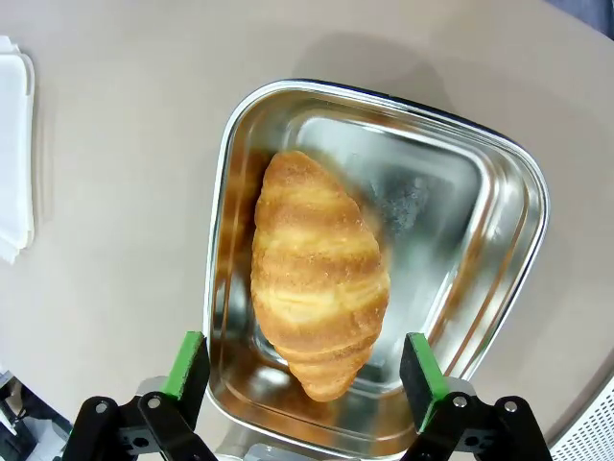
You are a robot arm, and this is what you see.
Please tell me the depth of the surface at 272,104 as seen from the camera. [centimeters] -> I'd say 12.9 centimetres.
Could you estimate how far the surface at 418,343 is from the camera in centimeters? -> Approximately 12.1 centimetres.
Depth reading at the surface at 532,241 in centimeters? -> Close to 10.9 centimetres.
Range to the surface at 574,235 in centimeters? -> Maybe 15.4 centimetres.
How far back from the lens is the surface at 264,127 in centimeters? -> It's about 14.4 centimetres away.
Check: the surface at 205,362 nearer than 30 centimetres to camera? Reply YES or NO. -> YES
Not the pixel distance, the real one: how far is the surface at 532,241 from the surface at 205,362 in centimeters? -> roughly 13.0 centimetres
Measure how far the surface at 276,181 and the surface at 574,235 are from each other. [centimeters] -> 16.4 centimetres or so.
